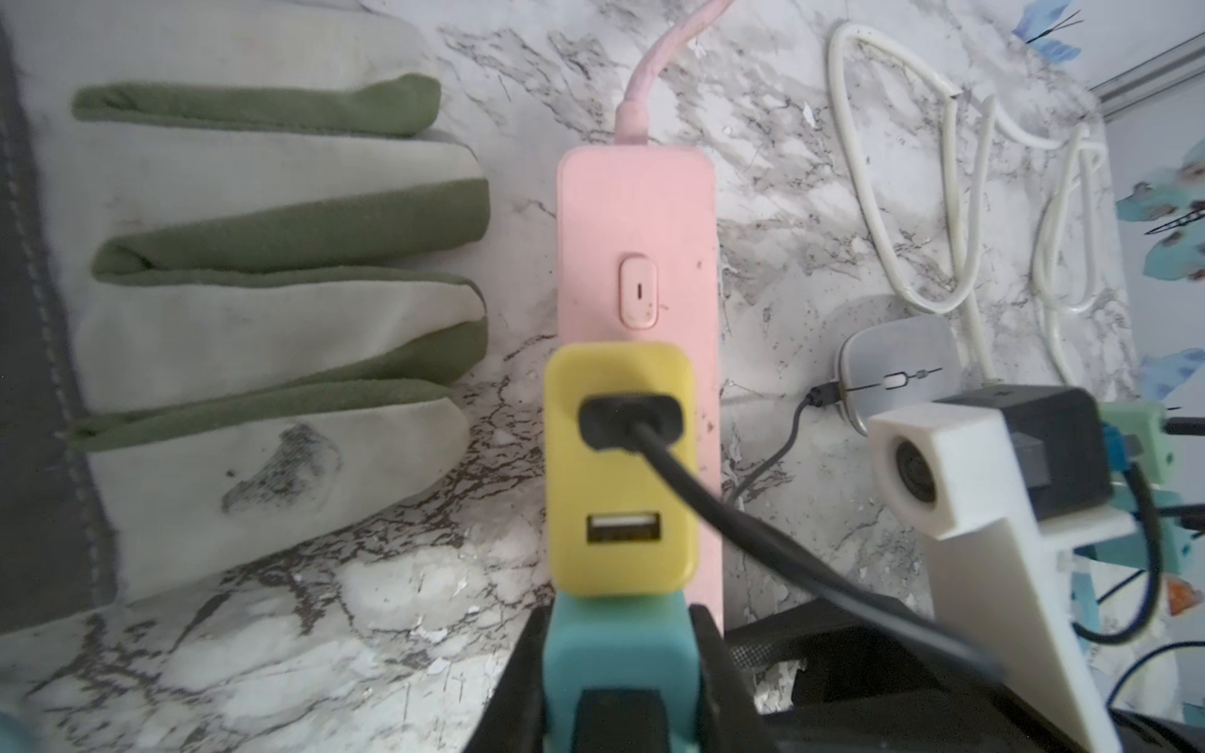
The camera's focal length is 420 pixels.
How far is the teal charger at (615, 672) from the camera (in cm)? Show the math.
True size ≈ 2.5 cm
Edges: (542, 672), (699, 672)
Size in pixels = 699 - 542 = 157 px
Distance from the camera = focal length * true size / size in pixels = 420 * 2.5 / 157 = 6.7 cm
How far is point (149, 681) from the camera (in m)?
0.100
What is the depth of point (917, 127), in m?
0.287
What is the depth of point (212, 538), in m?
0.103
